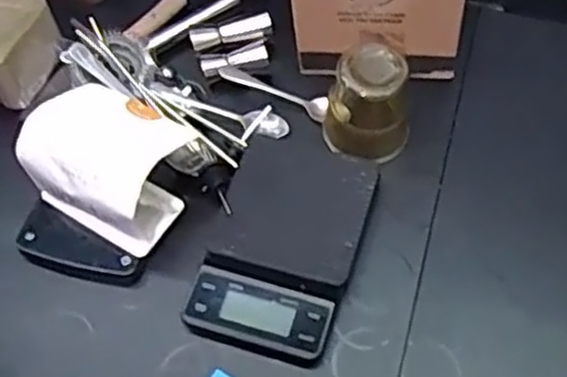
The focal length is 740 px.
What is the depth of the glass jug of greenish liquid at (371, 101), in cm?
73.8
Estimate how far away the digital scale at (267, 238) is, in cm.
70.4
